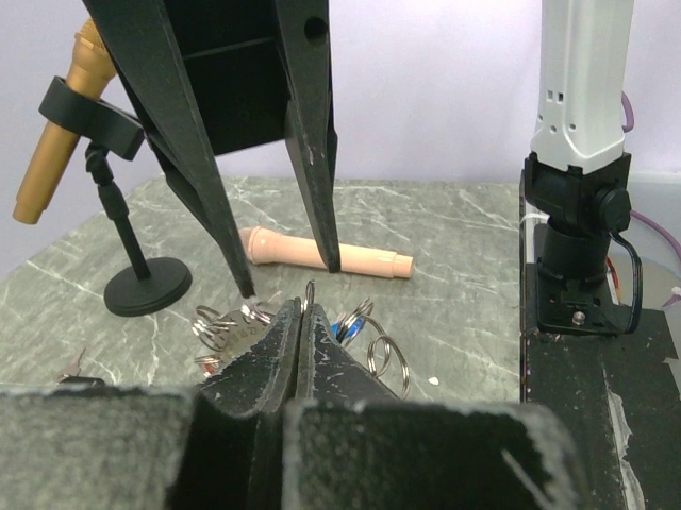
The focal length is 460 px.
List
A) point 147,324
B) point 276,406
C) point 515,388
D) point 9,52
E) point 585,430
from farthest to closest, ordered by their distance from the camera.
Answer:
point 9,52 → point 147,324 → point 515,388 → point 585,430 → point 276,406

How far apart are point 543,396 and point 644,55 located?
0.51m

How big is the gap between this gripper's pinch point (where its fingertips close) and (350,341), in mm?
326

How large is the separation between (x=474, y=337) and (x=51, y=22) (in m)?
0.77

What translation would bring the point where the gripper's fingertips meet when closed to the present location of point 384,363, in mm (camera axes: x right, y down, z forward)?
(53, 86, 293)

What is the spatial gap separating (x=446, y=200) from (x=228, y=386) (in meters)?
0.66

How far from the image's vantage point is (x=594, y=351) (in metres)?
0.42

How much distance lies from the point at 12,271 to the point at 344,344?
54.3cm

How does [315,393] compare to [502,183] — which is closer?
[315,393]

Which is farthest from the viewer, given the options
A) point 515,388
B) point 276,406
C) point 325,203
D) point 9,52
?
point 9,52

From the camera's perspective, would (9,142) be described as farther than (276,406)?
Yes

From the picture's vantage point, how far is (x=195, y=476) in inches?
1.49

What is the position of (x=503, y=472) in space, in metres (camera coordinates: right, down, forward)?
(0.011, 0.015, 0.031)

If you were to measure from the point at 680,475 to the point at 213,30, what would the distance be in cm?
39.7

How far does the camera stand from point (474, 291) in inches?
20.45

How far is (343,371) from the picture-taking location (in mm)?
89

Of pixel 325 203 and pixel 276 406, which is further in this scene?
pixel 325 203

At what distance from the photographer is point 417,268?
0.57 meters

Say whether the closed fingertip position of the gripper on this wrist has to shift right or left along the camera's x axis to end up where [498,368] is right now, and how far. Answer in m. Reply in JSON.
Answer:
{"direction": "right", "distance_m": 0.156}

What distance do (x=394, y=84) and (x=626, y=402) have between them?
556 mm

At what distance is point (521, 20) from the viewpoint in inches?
25.34

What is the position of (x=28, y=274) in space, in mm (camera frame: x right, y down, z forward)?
(-460, 29, 655)

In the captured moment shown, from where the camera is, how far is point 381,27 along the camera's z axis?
2.288 ft

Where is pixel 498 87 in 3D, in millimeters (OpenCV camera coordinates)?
(238, -253, 701)

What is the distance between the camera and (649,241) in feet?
1.83

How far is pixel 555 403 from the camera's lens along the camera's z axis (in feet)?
1.26

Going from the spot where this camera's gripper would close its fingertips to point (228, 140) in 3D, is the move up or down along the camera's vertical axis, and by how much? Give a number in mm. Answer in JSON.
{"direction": "up", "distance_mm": 69}
